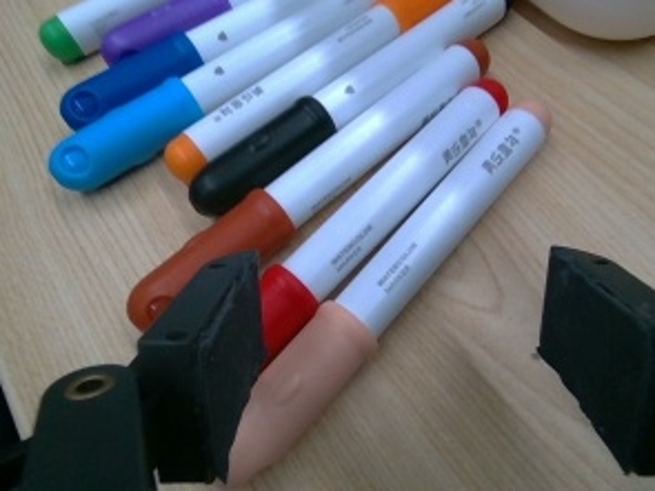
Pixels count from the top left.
Would pixel (407,189) be farther from the viewpoint than pixel (260,418)? Reply YES or NO.
YES.
Tell me which of pixel (194,254) and pixel (653,456) sits nearer to the lens.
Pixel (653,456).
pixel (569,67) vs pixel (416,247), which is further away
Pixel (569,67).
Looking at this photo, what's the depth of pixel (305,176)?
13.6 centimeters.
how far between pixel (407,189) and pixel (569,67)
8.5 centimeters.
